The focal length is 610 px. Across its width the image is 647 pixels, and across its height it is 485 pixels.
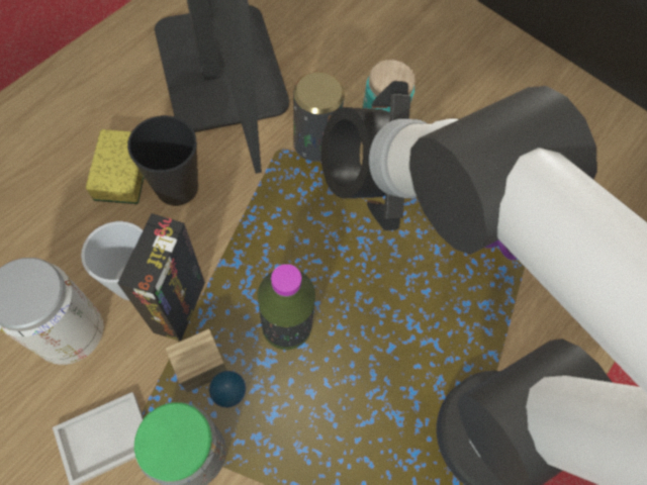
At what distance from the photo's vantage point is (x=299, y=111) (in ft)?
2.59

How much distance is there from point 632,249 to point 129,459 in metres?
0.57

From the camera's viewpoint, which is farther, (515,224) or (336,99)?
(336,99)

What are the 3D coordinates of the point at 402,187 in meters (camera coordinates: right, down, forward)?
(0.079, -0.055, 0.604)

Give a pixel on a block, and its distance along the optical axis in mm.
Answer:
(195, 361), 698 mm

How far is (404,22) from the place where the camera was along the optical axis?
3.294 feet

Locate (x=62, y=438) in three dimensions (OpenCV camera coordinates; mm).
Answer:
(-297, 223, 708)

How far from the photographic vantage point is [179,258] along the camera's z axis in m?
0.66

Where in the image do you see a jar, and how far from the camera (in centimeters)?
[179, 446], 59.0 centimeters

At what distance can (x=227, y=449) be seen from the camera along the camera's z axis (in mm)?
715

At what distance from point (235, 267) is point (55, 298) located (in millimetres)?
239

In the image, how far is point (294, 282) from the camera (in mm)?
626

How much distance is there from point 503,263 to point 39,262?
572mm

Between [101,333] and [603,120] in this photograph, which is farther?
[603,120]

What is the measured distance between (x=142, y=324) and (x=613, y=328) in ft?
1.86

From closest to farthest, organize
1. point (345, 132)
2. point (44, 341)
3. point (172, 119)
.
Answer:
point (44, 341) → point (345, 132) → point (172, 119)

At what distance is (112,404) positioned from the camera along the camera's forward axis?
718 mm

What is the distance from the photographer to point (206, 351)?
2.306 feet

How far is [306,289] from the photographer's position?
25.92 inches
